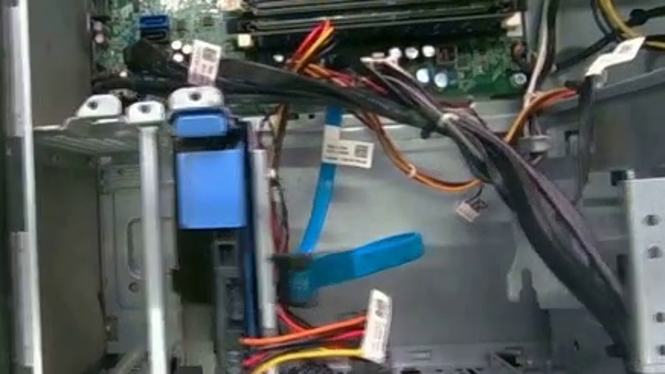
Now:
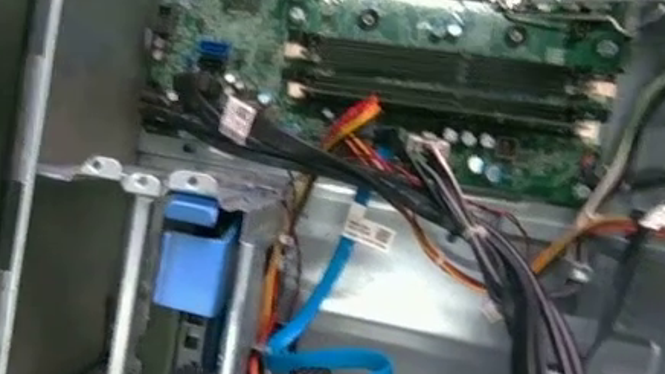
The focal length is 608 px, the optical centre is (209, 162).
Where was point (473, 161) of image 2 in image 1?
[420, 72]
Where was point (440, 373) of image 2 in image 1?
[436, 283]
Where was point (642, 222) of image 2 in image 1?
[585, 75]
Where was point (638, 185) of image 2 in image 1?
[562, 65]
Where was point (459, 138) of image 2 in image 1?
[404, 53]
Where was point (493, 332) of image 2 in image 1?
[472, 230]
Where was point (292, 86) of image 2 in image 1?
[240, 36]
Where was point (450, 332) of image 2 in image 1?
[434, 240]
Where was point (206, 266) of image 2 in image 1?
[226, 176]
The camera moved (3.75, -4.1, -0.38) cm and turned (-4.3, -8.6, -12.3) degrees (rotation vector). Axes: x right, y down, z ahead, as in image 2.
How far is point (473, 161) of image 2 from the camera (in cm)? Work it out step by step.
Match in image 1: (420, 72)
Lens distortion: small
Without the rotation = (420, 72) rotated by (4.3, 8.6, 12.3) degrees = (552, 79)
Shift in y = 79 − 161 = -82 px
Pixels from centre = 79 − 162 = -83 px
Depth = (focal length × move down − pixels from centre × move ahead) ÷ shift = (608 × (-4.1) − (-83) × (-0.38)) ÷ (-82) = (-2492.8 − 31.54) ÷ (-82) = -2524.34 ÷ (-82) = 30.8 cm
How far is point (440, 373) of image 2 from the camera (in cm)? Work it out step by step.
Match in image 1: (436, 283)
Lens distortion: small
Without the rotation = (436, 283) rotated by (4.3, 8.6, 12.3) degrees = (513, 301)
Shift in x = 513 − 440 = 73 px
Pixels from centre = 513 − 209 = 304 px
Depth = (focal length × move right − pixels from centre × move ahead) ÷ shift = (608 × 3.75 − 304 × (-0.38)) ÷ 73 = (2280 − (-115.52)) ÷ 73 = 2395.52 ÷ 73 = 32.8 cm
